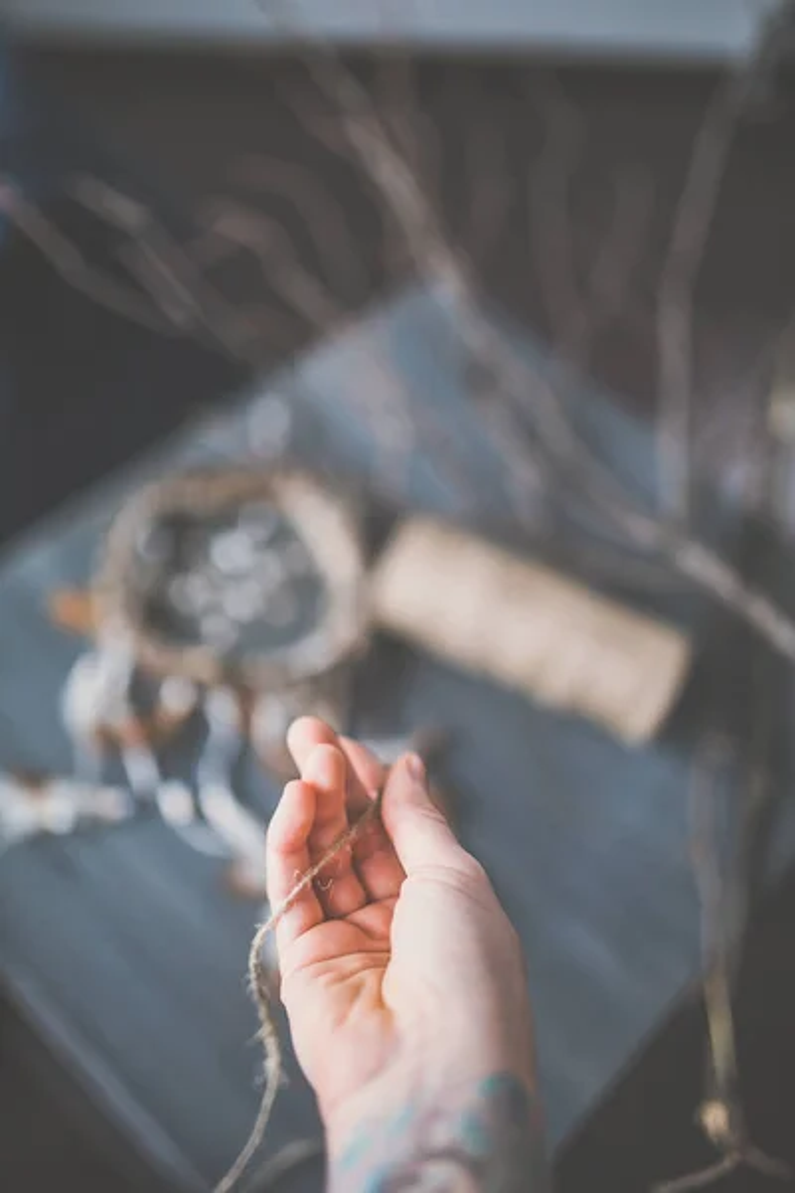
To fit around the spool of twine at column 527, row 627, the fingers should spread 2.8 inches.
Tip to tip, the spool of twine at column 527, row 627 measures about 7.5 inches.
